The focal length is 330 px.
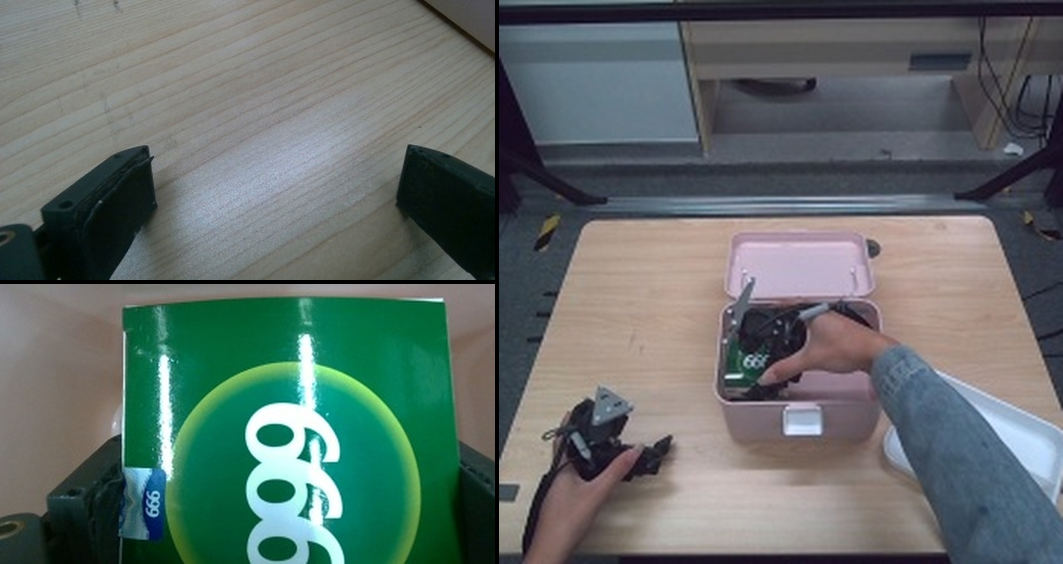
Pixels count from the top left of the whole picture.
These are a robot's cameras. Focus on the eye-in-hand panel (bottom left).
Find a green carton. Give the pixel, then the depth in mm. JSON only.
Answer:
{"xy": [286, 455], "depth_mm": 74}

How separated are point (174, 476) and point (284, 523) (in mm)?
26

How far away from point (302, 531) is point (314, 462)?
1.5 centimetres

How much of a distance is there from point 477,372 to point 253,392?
152mm

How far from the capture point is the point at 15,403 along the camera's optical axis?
0.547 ft

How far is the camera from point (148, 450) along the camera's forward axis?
2.95 inches

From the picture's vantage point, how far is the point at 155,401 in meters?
0.075

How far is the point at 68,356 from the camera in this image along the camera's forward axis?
0.557 ft

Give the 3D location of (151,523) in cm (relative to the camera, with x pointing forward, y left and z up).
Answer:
(7.4, 2.1, -2.2)

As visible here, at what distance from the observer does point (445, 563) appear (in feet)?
0.238

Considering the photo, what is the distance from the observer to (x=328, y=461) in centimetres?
7.3

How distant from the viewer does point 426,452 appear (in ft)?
0.242

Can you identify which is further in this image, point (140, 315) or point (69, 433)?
point (69, 433)

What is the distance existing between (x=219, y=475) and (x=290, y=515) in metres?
0.018

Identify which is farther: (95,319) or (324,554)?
(95,319)

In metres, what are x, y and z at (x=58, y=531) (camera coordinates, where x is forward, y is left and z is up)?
(0.064, 0.037, -0.021)

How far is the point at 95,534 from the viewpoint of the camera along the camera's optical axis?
66mm
